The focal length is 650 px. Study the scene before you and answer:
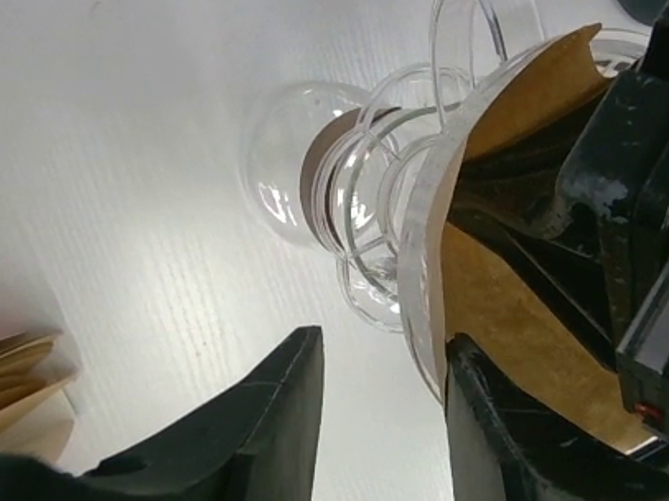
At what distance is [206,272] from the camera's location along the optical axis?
33.8cm

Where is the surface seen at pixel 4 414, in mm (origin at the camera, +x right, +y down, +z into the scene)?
(-140, 70, 280)

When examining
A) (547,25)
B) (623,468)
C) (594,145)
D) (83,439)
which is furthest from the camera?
(547,25)

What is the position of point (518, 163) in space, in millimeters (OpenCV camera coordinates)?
(44, -20, 150)

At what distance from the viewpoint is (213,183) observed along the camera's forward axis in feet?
1.079

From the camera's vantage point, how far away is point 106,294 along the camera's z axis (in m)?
0.325

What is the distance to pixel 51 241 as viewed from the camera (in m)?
0.311

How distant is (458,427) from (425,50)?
0.884 ft

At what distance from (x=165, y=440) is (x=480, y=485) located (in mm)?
45

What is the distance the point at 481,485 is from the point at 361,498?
0.331m

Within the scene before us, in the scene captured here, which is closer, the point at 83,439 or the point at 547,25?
the point at 83,439

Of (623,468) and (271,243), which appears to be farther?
(271,243)

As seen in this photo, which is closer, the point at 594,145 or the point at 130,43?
the point at 594,145

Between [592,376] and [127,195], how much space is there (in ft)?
0.765

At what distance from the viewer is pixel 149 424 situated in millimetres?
346

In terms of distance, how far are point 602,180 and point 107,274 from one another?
0.912ft

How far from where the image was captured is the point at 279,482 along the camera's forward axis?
0.315 ft

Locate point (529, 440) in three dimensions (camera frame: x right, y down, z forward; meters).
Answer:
(0.026, 0.025, 0.082)

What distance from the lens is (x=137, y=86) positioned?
30.8 centimetres

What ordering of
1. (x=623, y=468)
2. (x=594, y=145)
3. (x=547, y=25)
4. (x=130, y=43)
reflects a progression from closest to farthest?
(x=623, y=468)
(x=594, y=145)
(x=130, y=43)
(x=547, y=25)

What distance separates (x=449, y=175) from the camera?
13.4cm

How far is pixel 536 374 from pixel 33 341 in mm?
232

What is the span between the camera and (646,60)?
0.101m
